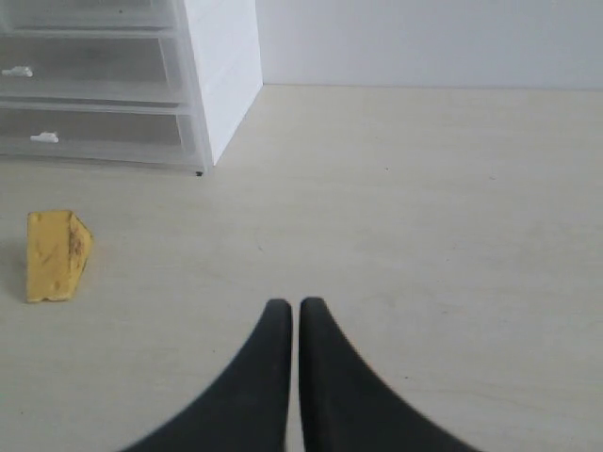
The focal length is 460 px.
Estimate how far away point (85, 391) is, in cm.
29.7
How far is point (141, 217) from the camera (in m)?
0.441
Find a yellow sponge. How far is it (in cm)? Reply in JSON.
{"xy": [56, 255], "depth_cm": 36.6}
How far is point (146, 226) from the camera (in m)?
0.430
